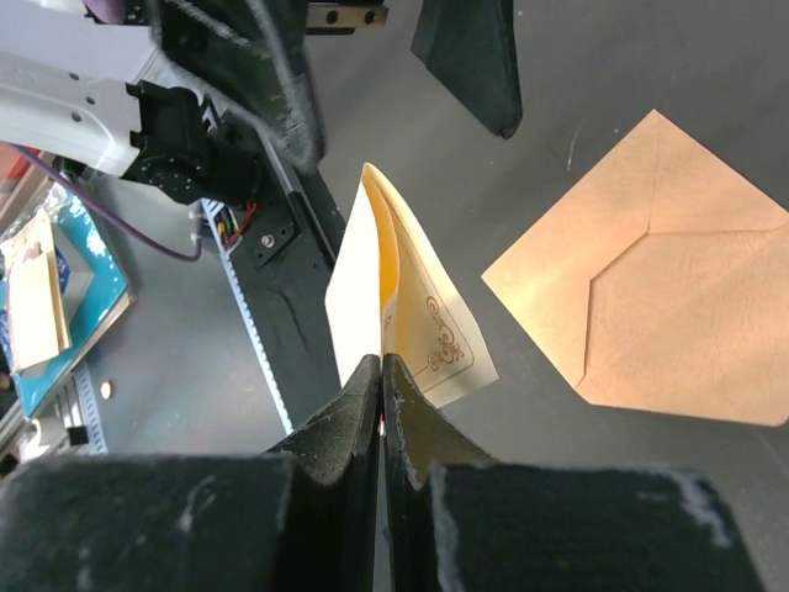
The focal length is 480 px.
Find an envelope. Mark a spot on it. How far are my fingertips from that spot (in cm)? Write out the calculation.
Where the fingertips would meet: pixel (382, 365), depth ≈ 14.9 cm
Envelope: pixel (647, 284), depth ≈ 31.6 cm
Ahead = object depth - fingertip depth = 31.6 - 14.9 = 16.7 cm
Right of the fingertips ≈ 17.0 cm
Down from the fingertips ≈ -3.1 cm
Total distance = √(ahead² + right² + down²) = √(16.7² + 17.0² + (-3.1)²) = 24.0 cm
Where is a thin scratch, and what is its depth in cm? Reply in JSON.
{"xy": [584, 117], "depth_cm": 34.5}
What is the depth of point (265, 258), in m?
0.51
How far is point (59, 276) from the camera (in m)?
0.67
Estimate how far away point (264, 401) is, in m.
0.51
